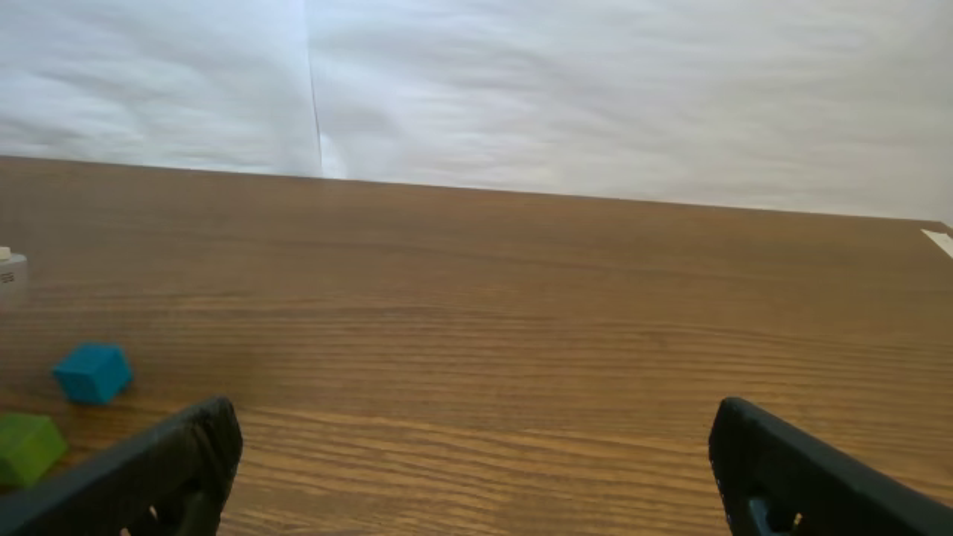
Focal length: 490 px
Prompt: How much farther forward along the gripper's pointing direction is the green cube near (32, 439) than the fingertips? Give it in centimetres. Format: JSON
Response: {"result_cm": 10.6}

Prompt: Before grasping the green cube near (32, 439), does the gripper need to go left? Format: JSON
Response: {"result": true}

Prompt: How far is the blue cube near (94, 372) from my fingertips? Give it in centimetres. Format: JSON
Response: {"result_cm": 31.5}

